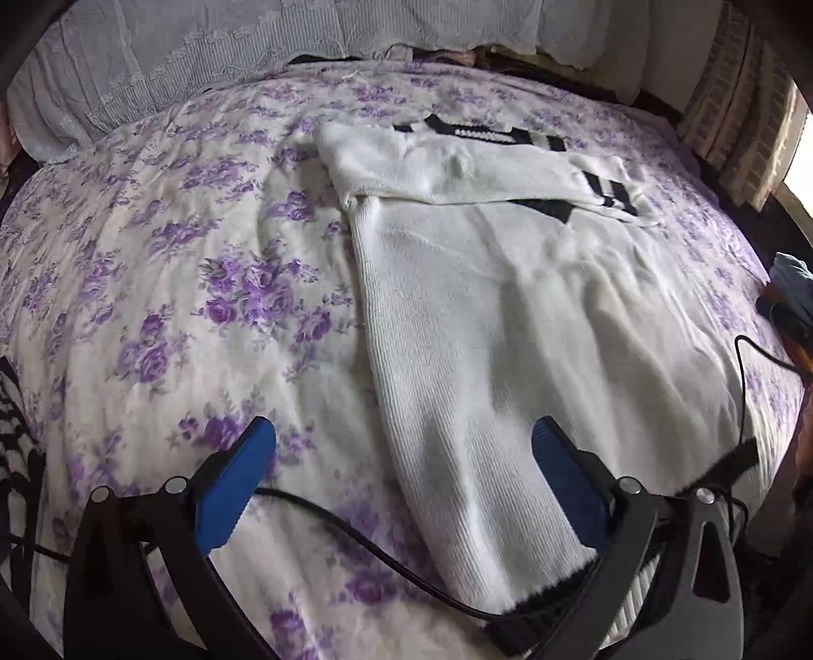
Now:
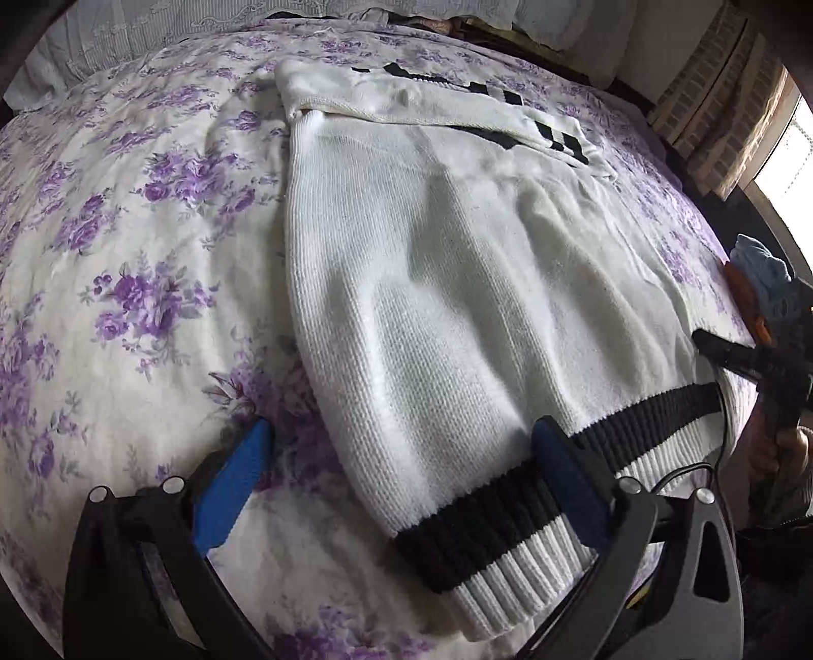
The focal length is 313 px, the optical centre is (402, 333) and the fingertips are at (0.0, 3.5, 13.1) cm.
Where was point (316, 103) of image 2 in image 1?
[371, 189]
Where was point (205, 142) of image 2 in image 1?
[258, 237]
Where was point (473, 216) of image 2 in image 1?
[547, 333]
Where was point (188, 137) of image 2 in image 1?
[239, 233]
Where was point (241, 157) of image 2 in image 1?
[303, 264]
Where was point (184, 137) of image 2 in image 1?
[234, 234]
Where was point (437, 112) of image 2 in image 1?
[494, 185]
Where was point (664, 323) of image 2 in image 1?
[710, 397]
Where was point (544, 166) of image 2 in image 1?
[602, 235]
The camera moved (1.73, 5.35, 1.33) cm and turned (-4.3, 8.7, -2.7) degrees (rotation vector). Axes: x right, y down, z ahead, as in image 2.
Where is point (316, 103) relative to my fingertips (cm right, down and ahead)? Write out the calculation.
In image 1: (371, 189)
Lens distortion: too large to triangulate
Depth ≈ 18.9 cm
Right of the camera ≈ -6.7 cm
Down from the camera ≈ -18.0 cm
Offset = (right, down, depth) - fingertips = (-6.7, -18.0, 18.9) - (0.0, 3.5, 13.1) = (-6.7, -21.5, 5.8) cm
Between the fingers? no
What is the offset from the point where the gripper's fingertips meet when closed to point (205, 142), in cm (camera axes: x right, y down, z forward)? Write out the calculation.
In image 1: (258, 237)
Lens distortion: too large to triangulate
Depth ≈ 16.4 cm
Right of the camera ≈ -14.6 cm
Down from the camera ≈ -14.1 cm
Offset = (right, down, depth) - fingertips = (-14.6, -14.1, 16.4) - (0.0, 3.5, 13.1) = (-14.6, -17.6, 3.3) cm
Between the fingers? no
